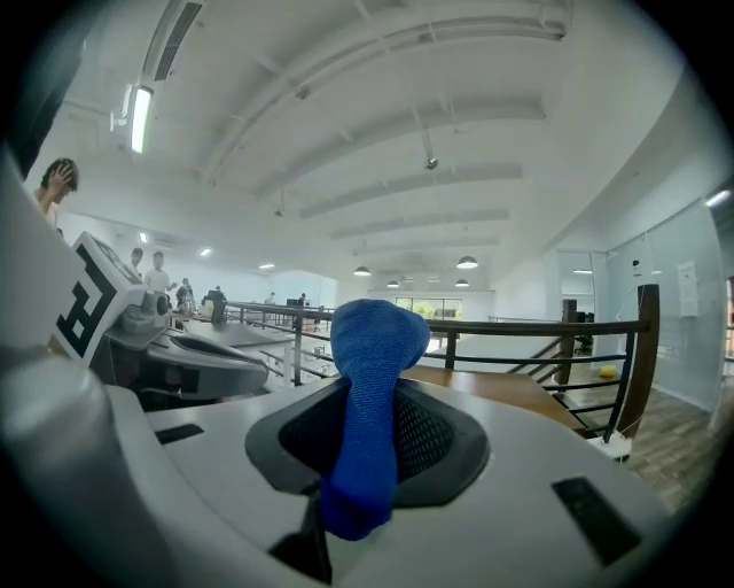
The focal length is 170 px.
Does pixel [451, 329] lie beyond 2000 mm of the camera? (Y/N)
Answer:
N.
Compute the depth of pixel [412, 405] in camera coordinates. Answer in millimeters.
Answer:
74 mm.
Point to the blue cloth. Not visible? Then just say skip.
Answer:
[371, 345]
